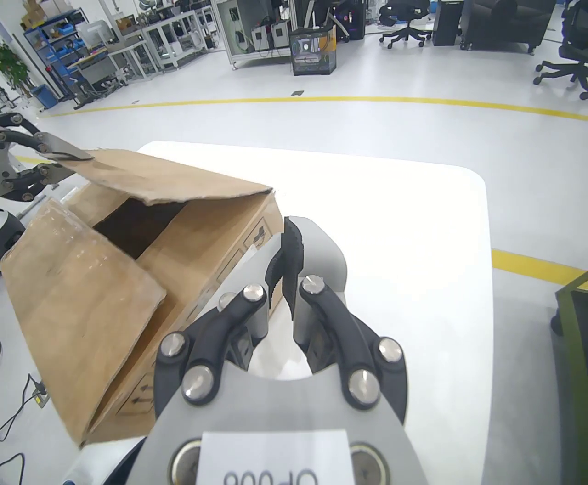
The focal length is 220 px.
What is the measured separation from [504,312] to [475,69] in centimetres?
252.2

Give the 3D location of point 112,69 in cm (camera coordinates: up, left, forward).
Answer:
(322.7, 326.8, 399.4)

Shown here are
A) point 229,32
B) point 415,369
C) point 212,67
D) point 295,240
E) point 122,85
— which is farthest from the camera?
point 122,85

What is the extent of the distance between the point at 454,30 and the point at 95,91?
582.5 centimetres

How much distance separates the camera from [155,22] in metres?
3.606

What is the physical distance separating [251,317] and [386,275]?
29.2 cm

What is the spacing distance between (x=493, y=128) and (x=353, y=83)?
51.97 inches

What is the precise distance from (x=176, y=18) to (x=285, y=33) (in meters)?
2.495

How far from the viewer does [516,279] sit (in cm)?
75.6

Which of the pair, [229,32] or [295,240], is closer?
[295,240]

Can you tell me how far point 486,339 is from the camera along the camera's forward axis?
245 mm

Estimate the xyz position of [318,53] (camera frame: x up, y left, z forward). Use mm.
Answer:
(2006, -400, 2324)

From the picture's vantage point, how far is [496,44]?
2.053m

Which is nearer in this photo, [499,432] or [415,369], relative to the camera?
[415,369]

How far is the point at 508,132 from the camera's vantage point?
1.292 metres

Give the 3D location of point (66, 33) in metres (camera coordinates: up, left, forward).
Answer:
(3.955, 4.187, 3.751)

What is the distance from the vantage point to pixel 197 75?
3361mm

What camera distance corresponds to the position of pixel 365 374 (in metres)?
0.058

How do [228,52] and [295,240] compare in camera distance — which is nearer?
[295,240]

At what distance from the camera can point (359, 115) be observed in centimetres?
173.7

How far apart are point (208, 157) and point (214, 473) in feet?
2.149

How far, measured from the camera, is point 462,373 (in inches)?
9.15

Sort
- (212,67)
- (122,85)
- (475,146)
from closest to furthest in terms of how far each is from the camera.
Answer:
(475,146), (212,67), (122,85)
